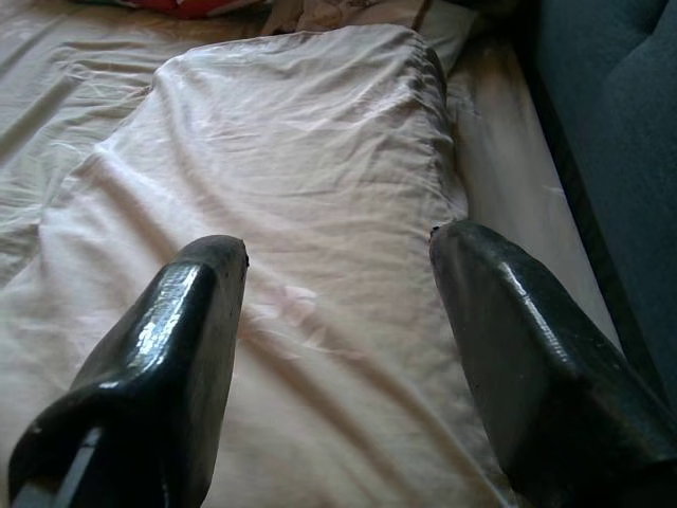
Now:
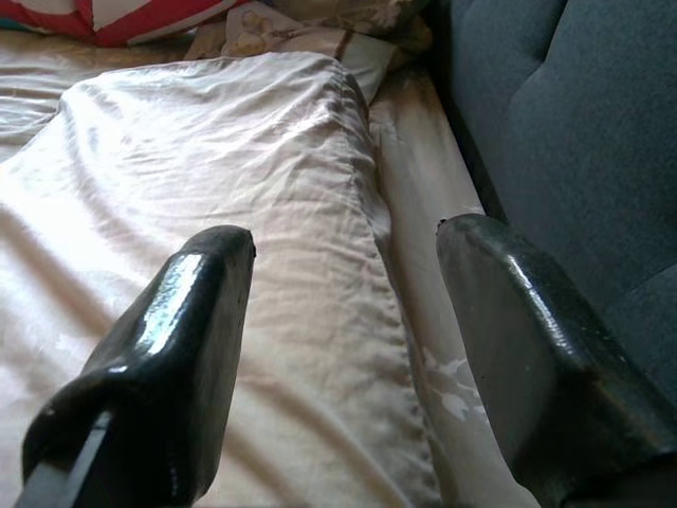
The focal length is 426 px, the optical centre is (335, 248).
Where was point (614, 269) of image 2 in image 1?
out of view
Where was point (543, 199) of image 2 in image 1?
[634, 186]
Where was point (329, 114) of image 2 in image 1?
[410, 93]
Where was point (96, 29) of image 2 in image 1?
[180, 1]
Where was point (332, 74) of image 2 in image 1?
[413, 49]
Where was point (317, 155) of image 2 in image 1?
[398, 136]
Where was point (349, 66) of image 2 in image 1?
[428, 36]
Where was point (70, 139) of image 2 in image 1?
[167, 116]
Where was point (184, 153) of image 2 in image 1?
[270, 132]
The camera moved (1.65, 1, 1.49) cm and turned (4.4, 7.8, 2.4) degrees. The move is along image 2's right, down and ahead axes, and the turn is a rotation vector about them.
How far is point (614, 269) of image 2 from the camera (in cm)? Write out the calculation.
In image 1: out of view, so can't triangulate
Depth ≈ 29.1 cm
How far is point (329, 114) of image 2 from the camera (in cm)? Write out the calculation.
In image 1: (410, 93)
Lens distortion: small
Without the rotation = (410, 93) rotated by (-4.4, -7.8, -2.4) degrees = (345, 129)
Parallax in x = 345 - 329 = 16 px
Pixels from centre = 345 - 335 = 10 px
Depth = (focal length × move right - pixels from centre × move ahead) / parallax = (426 × 1.65 - 10 × 1.49) / 16 = (702.9 - 14.9) / 16 = 688 / 16 = 43.0 cm
